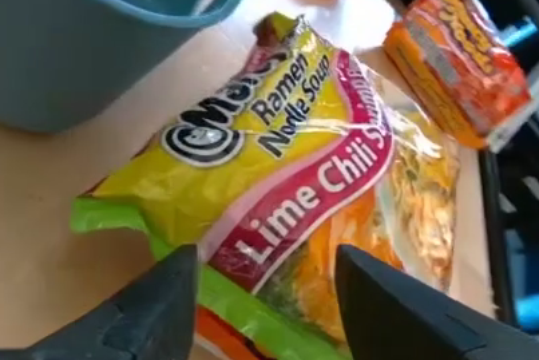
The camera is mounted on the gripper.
Operator: Is the orange Spicy Chicken packet seen at 459,68 located at the right of the gripper, in this picture?
Robot: Yes
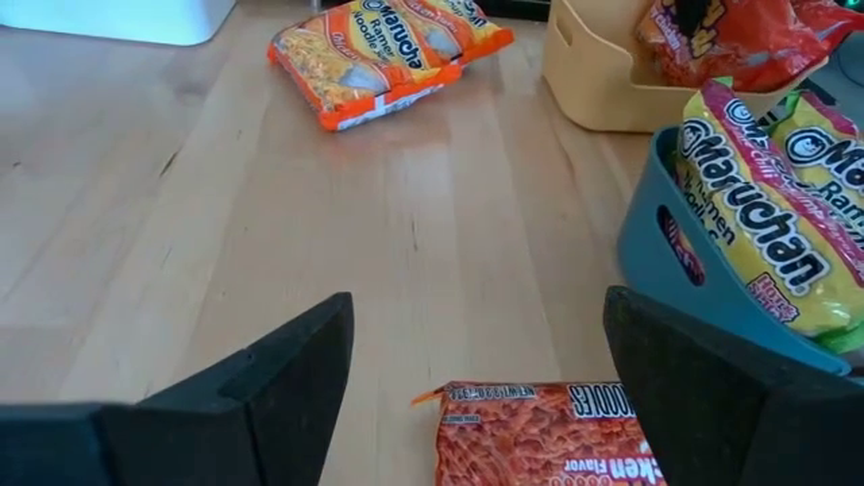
Operator: Is the packet seen at 751,45 located at the right of the gripper, in this picture?
Robot: Yes
